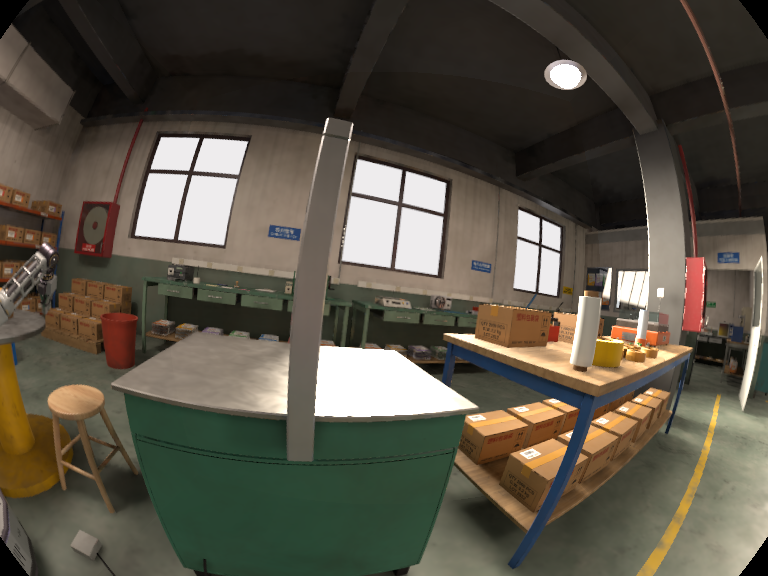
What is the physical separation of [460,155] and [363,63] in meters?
2.377

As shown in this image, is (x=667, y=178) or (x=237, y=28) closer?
(x=667, y=178)

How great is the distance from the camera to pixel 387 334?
3.824m

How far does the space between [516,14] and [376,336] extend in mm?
4001

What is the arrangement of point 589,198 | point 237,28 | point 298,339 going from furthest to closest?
point 589,198 → point 237,28 → point 298,339

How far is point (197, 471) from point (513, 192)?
17.574 ft

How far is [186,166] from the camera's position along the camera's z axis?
2917 mm

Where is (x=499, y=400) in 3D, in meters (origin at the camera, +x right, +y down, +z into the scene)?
(1.248, 1.216, 2.631)

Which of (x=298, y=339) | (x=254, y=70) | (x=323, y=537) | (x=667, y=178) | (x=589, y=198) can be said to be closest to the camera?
(x=298, y=339)

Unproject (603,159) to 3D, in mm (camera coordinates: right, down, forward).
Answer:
(4180, -2447, 3667)

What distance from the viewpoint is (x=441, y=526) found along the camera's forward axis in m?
0.905

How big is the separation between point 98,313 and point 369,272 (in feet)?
11.722

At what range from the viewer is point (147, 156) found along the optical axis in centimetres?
258.4

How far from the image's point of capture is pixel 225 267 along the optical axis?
3.071m

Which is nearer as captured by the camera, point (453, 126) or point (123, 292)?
point (123, 292)

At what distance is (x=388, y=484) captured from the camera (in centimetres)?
55.6

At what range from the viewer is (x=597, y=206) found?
5611mm

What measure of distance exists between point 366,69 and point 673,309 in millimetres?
4238

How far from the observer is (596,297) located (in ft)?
2.323

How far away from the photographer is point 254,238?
10.527ft

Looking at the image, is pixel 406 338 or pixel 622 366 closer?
pixel 622 366

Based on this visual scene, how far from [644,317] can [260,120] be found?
15.249ft

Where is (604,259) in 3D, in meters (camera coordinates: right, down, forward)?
(4.986, -0.644, 4.818)
